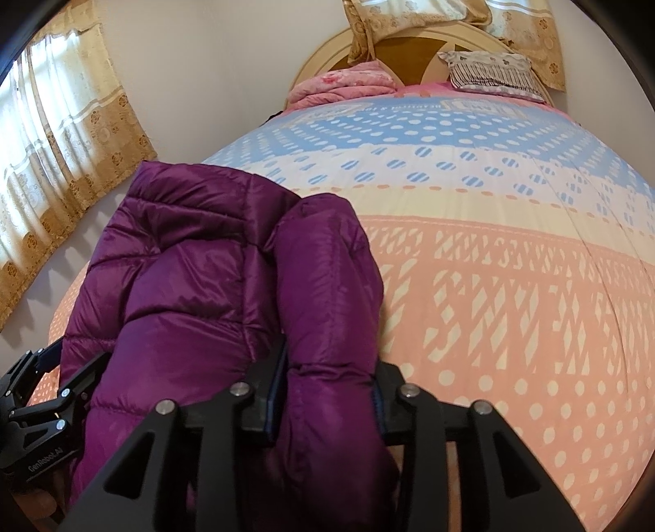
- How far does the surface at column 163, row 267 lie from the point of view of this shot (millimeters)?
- 123 millimeters
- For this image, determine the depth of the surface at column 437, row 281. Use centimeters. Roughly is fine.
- 17 centimeters
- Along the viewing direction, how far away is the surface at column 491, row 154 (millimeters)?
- 302 millimeters
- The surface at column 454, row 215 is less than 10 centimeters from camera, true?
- nope
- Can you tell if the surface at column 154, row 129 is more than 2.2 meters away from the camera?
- nope
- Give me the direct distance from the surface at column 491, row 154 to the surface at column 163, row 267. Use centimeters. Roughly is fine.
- 45 centimeters
